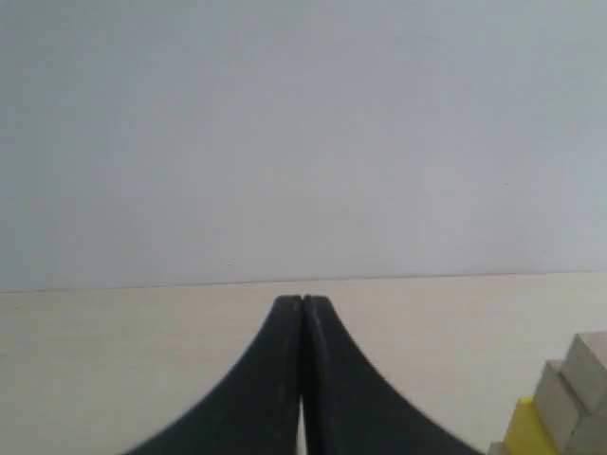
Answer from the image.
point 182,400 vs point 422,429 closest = Point 422,429
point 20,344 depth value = 0.61 metres
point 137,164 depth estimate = 0.60 metres
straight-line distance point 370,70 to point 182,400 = 0.45 metres
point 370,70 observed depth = 0.56 metres
